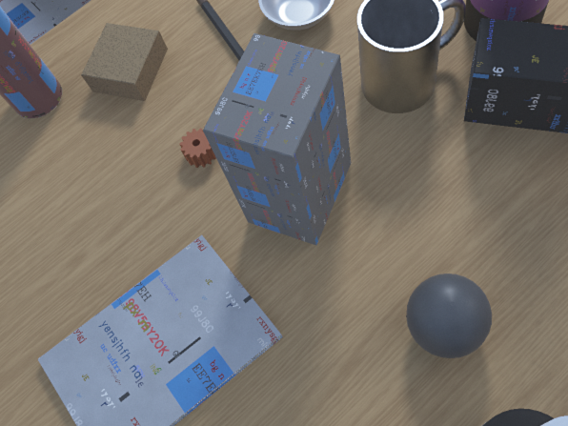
Operator: Which is nearer to us in this shot, the book @ 158,351 or the pencil @ 220,26?
Robot: The book
Operator: Report the depth value at the mug @ 403,28.
Robot: 59.8 centimeters
Operator: Please identify which of pixel 386,401 and pixel 451,52 is nearest the camera.
Robot: Pixel 386,401
Operator: Looking at this photo, is pixel 524,316 farther from the camera than pixel 213,92?
Robot: Nope
Operator: I'd like the distance from the camera to pixel 4,57.
Robot: 58.3 centimeters
Operator: Is the separation between pixel 117,397 and the camera under 100 centimeters?
Robot: Yep
